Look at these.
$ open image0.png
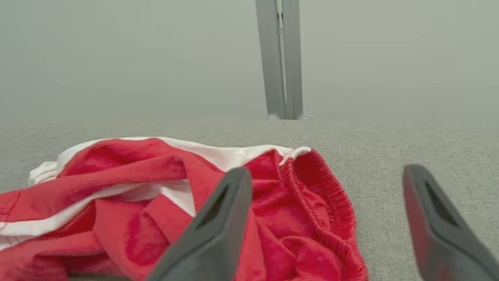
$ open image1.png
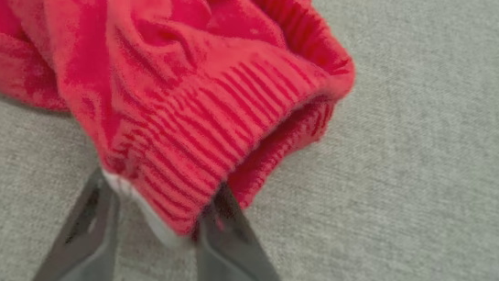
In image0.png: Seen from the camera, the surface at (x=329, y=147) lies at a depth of 15 inches.
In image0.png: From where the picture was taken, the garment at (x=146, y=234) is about 9 inches away.
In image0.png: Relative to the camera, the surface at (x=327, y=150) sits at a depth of 15 inches.
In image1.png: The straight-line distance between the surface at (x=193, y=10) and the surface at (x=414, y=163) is 3 inches.
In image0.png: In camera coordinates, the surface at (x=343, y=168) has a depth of 14 inches.
